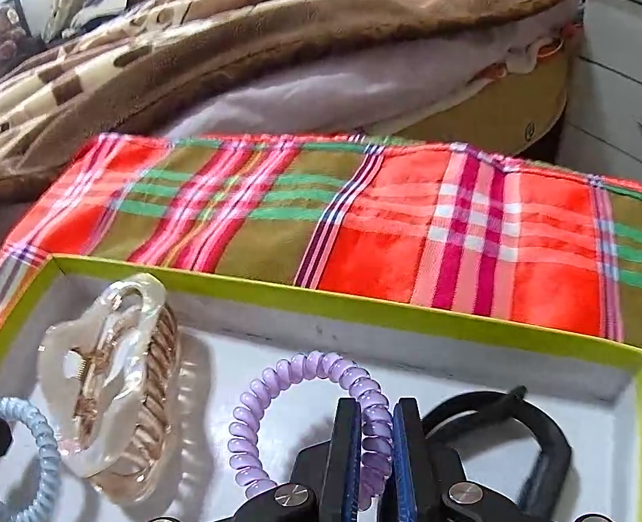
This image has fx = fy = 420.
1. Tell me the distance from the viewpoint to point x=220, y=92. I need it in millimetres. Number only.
424
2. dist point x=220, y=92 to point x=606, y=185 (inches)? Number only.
14.8
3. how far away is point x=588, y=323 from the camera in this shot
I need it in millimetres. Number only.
148
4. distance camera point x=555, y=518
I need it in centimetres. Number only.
10.4
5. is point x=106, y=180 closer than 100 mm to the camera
no
